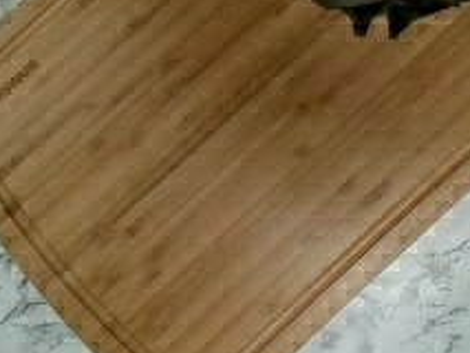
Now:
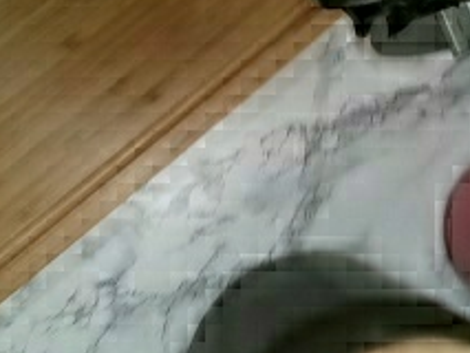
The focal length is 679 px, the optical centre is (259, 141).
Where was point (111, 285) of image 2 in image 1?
out of view
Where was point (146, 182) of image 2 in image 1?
[382, 271]
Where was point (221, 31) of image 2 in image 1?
[439, 129]
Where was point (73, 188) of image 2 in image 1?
[312, 283]
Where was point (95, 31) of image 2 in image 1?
[324, 140]
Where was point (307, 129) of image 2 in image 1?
out of view
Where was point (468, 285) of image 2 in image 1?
out of view
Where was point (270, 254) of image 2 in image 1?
out of view
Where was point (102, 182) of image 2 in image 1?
[337, 276]
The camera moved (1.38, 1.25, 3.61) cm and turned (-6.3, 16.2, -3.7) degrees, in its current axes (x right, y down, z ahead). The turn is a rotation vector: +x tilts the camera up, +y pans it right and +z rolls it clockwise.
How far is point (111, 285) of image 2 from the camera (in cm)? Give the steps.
In image 1: out of view, so can't triangulate
Estimated depth ≈ 40.8 cm
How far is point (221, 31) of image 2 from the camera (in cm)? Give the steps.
In image 1: (439, 129)
Lens distortion: small
Without the rotation = (439, 129) rotated by (6.3, -16.2, 3.7) degrees = (246, 60)
Parallax in y = 60 − 31 = 29 px
Pixels from centre = 60 − 141 = -81 px
Depth = (focal length × move down − pixels from centre × move ahead) / parallax = (679 × 1.25 − (-81) × 3.61) / 29 = (848.75 − (-292.41)) / 29 = 1141.16 / 29 = 39.4 cm
